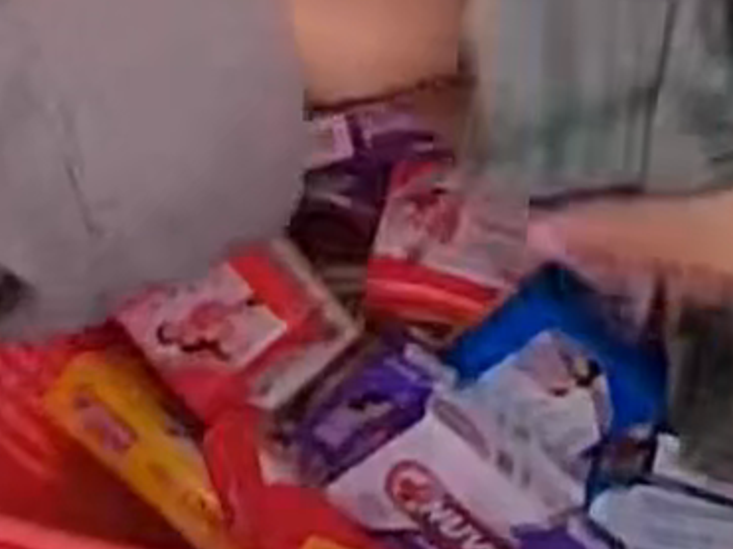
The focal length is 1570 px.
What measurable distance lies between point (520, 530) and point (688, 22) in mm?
184

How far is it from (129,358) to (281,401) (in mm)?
51

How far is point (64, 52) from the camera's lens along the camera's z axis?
12.42 inches

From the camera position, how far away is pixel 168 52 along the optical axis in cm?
32.3

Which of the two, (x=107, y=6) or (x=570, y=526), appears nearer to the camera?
(x=107, y=6)

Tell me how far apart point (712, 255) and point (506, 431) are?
0.443ft

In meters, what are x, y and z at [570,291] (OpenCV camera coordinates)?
(0.064, 0.005, 0.491)

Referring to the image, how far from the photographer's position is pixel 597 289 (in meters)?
0.488

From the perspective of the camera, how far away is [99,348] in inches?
20.21

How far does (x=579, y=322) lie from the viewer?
1.617ft

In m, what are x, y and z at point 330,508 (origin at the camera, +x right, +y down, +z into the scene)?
(-0.011, 0.072, 0.480)

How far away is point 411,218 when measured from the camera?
0.514 meters

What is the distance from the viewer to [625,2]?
33.1cm

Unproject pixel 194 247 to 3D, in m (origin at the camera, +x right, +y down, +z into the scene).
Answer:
(-0.036, -0.005, 0.335)

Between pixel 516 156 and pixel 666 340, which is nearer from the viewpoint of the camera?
pixel 516 156

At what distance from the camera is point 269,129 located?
1.090ft

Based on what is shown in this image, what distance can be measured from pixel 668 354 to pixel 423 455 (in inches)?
3.50

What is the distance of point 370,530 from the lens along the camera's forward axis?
480 millimetres

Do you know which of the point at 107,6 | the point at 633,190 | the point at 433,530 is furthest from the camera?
the point at 433,530

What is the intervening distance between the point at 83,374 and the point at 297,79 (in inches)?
8.20

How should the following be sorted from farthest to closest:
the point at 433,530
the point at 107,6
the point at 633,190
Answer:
the point at 433,530, the point at 633,190, the point at 107,6

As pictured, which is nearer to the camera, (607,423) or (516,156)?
(516,156)
